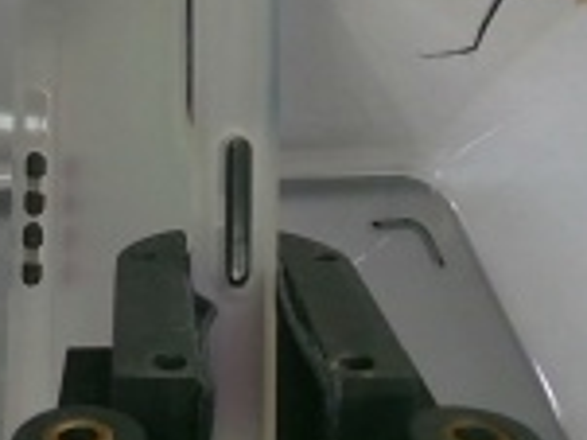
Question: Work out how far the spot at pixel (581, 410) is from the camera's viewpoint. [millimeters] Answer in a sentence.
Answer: The spot at pixel (581, 410) has a depth from the camera of 272 millimeters.

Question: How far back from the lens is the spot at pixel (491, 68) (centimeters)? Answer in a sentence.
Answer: Looking through the camera, the spot at pixel (491, 68) is about 26.8 centimeters away.

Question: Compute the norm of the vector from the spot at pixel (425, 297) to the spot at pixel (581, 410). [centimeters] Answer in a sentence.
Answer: The distance from the spot at pixel (425, 297) to the spot at pixel (581, 410) is 5.6 centimeters.

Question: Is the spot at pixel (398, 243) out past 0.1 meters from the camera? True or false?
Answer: true

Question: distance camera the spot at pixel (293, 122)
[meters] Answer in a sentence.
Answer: Relative to the camera, the spot at pixel (293, 122) sits at a depth of 0.264 meters.

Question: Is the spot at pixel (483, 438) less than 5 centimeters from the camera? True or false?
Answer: false

